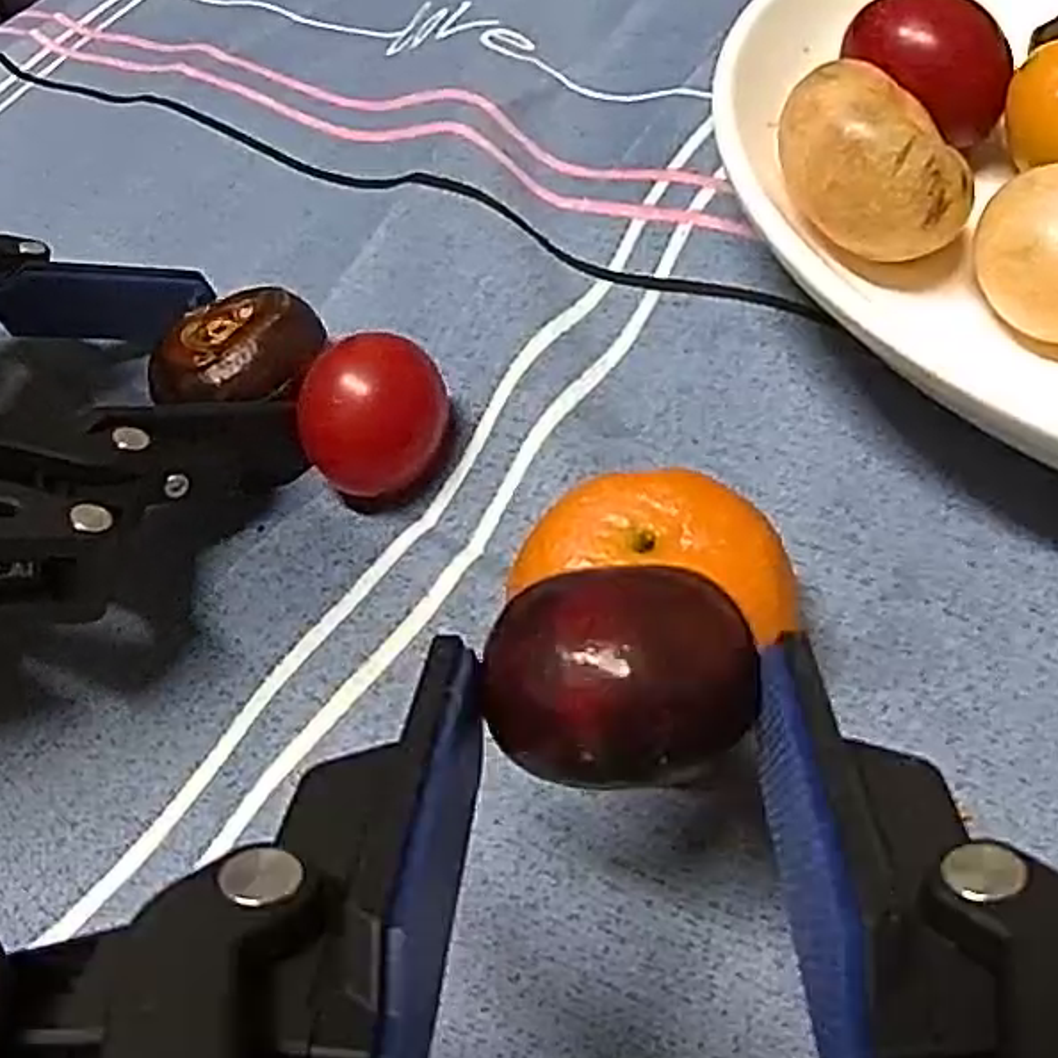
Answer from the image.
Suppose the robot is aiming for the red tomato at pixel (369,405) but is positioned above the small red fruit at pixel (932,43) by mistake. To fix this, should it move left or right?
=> left
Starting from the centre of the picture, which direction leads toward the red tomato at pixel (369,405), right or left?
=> left
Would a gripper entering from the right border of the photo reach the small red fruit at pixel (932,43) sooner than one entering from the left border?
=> yes
